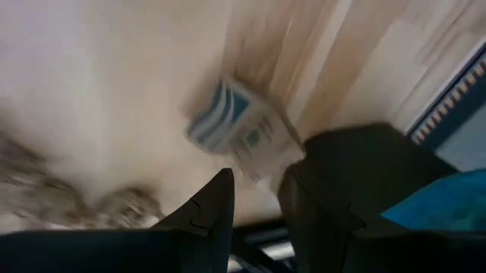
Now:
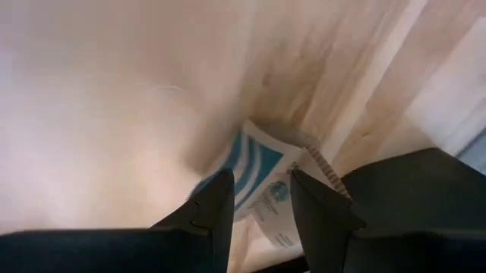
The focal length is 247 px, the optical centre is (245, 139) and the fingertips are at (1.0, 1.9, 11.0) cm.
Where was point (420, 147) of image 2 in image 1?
[372, 119]
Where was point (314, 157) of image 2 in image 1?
[281, 117]
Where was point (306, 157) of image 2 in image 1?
[273, 113]
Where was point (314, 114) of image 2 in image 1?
[278, 80]
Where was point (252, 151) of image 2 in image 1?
[228, 98]
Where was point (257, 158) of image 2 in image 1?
[231, 103]
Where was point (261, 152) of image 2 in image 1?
[234, 98]
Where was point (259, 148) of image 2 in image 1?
[233, 96]
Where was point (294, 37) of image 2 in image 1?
[259, 16]
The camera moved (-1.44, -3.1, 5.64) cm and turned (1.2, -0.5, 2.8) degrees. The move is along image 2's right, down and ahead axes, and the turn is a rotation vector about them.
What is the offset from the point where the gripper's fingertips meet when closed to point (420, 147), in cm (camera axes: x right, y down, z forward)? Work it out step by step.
In image 1: (372, 119)
Lens distortion: small
With the camera's turn undone = (372, 119) rotated by (-1.2, 0.5, -2.8) degrees = (374, 118)
Parallax in x = 374 − 420 = -46 px
Pixels from centre = 374 − 245 = 129 px
Depth = (focal length × move right − pixels from centre × move ahead) ÷ parallax = (247 × (-1.44) − 129 × 5.64) ÷ (-46) = (-355.68 − 727.56) ÷ (-46) = -1083.24 ÷ (-46) = 23.5 cm
Right of the camera ≈ 16.9 cm
Down from the camera ≈ 0.8 cm
From the fingertips = (right, down, depth) − fingertips = (16.9, 0.8, 23.5) − (1.0, 1.9, 11.0) = (15.9, -1.1, 12.5) cm
Would closing now pinch that exact spot? no
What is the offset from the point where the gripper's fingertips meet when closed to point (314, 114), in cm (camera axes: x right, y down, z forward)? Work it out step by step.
In image 1: (278, 80)
Lens distortion: small
With the camera's turn undone = (278, 80) rotated by (-1.2, 0.5, -2.8) degrees = (277, 84)
Parallax in x = 277 − 314 = -37 px
Pixels from centre = 277 − 245 = 32 px
Depth = (focal length × move right − pixels from centre × move ahead) ÷ parallax = (247 × (-1.44) − 32 × 5.64) ÷ (-37) = (-355.68 − 180.48) ÷ (-37) = -536.16 ÷ (-37) = 14.5 cm
Right of the camera = (x − centre x) × depth ÷ focal length = (314 − 245) × 14.5 ÷ 247 = 4.1 cm
Down from the camera = (y − centre y) × depth ÷ focal length = (114 − 139) × 14.5 ÷ 247 = -1.5 cm
From the fingertips = (right, down, depth) − fingertips = (4.1, -1.5, 14.5) − (1.0, 1.9, 11.0) = (3.1, -3.4, 3.5) cm
Would closing now pinch that exact spot? no
